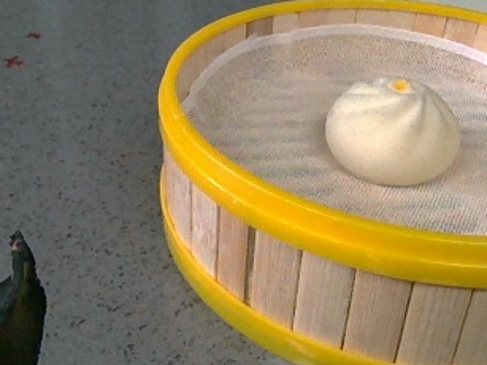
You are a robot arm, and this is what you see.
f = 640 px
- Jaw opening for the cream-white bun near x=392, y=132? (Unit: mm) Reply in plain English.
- Somewhere near 56mm.
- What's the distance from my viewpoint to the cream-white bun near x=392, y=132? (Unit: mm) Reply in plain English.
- I'd estimate 257mm.
